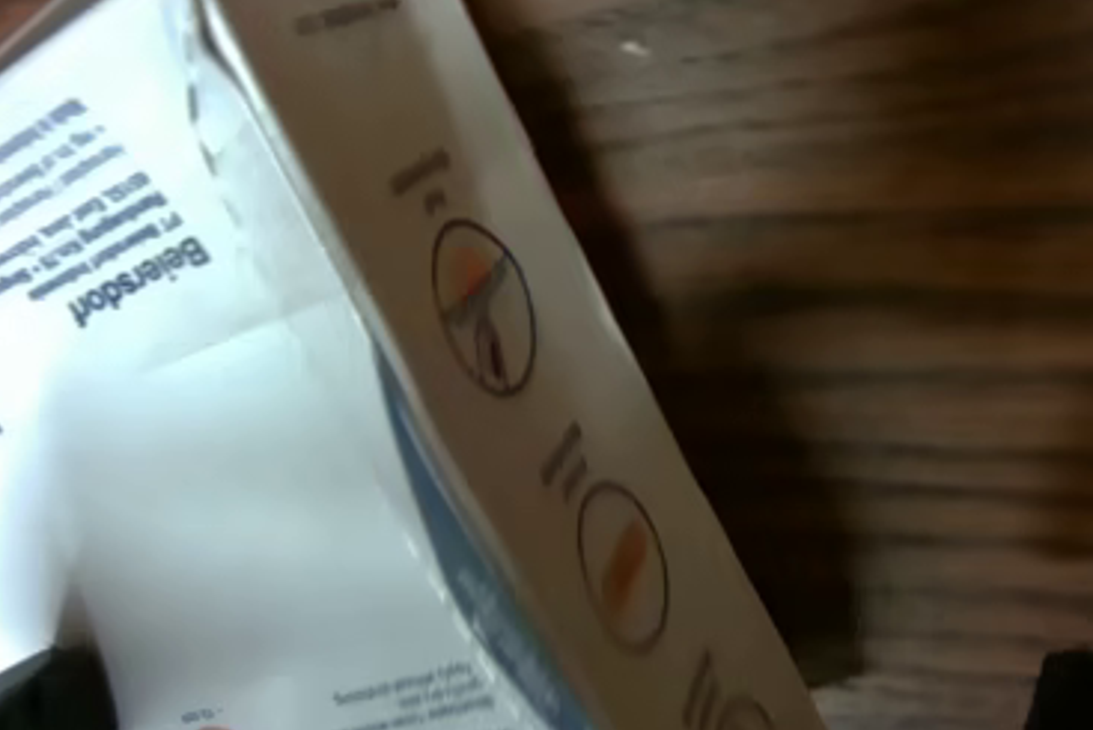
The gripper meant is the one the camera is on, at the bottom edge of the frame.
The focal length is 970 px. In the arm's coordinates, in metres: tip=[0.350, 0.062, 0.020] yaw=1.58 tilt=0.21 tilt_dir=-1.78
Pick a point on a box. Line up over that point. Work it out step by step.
Box: at (168, 373)
Going straight down, the gripper lands at: (552, 705)
Error right in the picture ≈ -0.030 m
Error up in the picture ≈ 0.036 m
Picture right, in the arm's axes = (cos(yaw), sin(yaw)) = (cos(1.58), sin(1.58)) = (-0.009, 1.000)
Picture up, in the arm's axes = (-sin(yaw), cos(yaw)) = (-1.000, -0.009)
Move = error right × picture right + error up × picture up = -0.030 × (-0.009, 1.000) + 0.036 × (-1.000, -0.009) = (-0.036, -0.030) m
New position = tip + move = (0.350, 0.062) + (-0.036, -0.030) = (0.314, 0.032) m
Distance to move = √((-0.036)² + (-0.030)²) = 0.047 m
Lined up already (within 0.02 m)? 0.047 ≥ 0.02, so no
